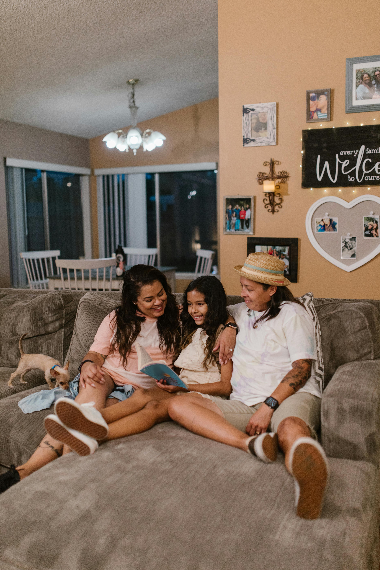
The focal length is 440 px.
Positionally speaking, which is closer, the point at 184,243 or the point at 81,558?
the point at 81,558

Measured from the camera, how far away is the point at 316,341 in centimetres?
187

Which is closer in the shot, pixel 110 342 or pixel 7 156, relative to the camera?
pixel 110 342

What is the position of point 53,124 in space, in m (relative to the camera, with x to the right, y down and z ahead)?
(-1.74, -2.03, 5.62)

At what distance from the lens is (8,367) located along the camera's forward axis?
8.25ft

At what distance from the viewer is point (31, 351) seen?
96.8 inches

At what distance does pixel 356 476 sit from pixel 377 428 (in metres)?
0.22

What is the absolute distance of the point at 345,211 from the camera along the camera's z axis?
2996 millimetres

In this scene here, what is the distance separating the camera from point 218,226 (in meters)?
6.20

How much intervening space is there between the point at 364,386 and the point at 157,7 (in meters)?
3.44

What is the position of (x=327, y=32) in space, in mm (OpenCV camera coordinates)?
(895, -1648, 2891)

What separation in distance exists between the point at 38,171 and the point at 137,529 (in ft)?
17.7

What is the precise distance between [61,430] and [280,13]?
2.95 metres

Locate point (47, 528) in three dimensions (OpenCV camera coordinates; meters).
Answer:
(-0.37, 0.64, 1.16)

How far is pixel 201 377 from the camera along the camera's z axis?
193 cm

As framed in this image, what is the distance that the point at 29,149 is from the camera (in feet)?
17.9

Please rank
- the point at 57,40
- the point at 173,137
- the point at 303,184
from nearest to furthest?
the point at 303,184 → the point at 57,40 → the point at 173,137

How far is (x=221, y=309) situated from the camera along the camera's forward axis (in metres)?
1.96

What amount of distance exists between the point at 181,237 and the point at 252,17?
3.59 meters

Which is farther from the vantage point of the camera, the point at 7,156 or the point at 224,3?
the point at 7,156

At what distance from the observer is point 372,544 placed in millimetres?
1186

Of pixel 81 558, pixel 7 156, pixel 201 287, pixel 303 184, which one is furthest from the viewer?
pixel 7 156

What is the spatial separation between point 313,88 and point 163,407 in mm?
2376
